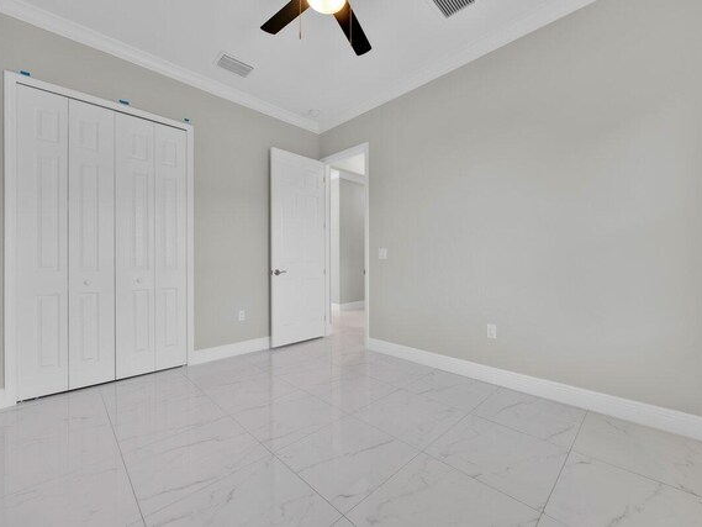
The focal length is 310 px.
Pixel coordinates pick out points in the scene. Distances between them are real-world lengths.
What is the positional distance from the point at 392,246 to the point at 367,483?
232cm

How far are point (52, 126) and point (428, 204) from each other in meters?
3.13

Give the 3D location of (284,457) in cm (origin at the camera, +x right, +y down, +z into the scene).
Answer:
(-35, 103, 166)

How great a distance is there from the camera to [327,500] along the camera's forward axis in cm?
135

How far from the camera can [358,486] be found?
1432 mm

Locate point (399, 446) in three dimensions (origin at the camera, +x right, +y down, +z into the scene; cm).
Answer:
(28, 103, 174)

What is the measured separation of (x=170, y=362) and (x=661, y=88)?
14.1ft

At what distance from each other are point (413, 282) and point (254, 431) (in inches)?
77.2

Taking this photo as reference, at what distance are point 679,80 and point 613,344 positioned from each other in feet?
5.42

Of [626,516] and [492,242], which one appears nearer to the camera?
[626,516]

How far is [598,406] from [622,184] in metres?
1.49

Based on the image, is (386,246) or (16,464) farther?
(386,246)

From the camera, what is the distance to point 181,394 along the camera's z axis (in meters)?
2.49

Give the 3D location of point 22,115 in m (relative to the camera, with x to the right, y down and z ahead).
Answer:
(-2.37, -1.07, 2.31)

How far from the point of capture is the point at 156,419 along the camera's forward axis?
2.10 meters

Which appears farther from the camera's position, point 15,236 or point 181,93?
point 181,93

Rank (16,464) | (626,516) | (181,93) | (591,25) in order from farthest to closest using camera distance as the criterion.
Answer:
(181,93)
(591,25)
(16,464)
(626,516)

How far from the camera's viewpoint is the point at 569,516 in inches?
48.6

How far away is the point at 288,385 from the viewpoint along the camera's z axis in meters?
2.62

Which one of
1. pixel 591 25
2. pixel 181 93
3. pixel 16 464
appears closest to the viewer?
pixel 16 464

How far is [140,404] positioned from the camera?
2.32 m

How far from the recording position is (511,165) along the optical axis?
2.47 metres

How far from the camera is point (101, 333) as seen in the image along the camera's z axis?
262 centimetres
